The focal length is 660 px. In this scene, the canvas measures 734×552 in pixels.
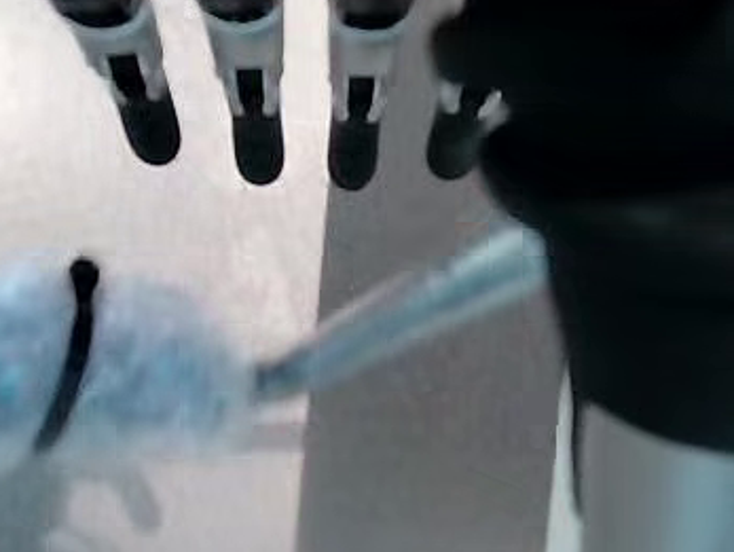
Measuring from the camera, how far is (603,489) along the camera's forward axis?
88mm

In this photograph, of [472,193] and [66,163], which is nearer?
[66,163]

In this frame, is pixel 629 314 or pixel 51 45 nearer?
pixel 629 314

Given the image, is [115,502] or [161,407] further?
[115,502]

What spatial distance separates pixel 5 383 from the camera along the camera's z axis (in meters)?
0.097

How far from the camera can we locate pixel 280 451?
1.594ft

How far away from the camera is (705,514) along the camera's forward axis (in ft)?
0.266

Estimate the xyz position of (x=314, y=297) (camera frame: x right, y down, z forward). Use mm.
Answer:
(-42, 17, 509)

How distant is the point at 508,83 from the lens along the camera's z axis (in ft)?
0.229

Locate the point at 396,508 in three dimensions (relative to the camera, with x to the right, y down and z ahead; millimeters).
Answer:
(25, 197, 537)

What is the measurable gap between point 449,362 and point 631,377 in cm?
50.3

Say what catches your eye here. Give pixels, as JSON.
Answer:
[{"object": "handle", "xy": [413, 309]}]

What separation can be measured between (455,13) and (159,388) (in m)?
0.072

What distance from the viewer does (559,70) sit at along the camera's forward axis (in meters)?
0.065

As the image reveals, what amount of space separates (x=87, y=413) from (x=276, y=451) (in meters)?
0.396

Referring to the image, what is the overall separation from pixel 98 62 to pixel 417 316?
8.6 cm

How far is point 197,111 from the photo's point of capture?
1.561ft

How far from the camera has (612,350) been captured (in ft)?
0.253
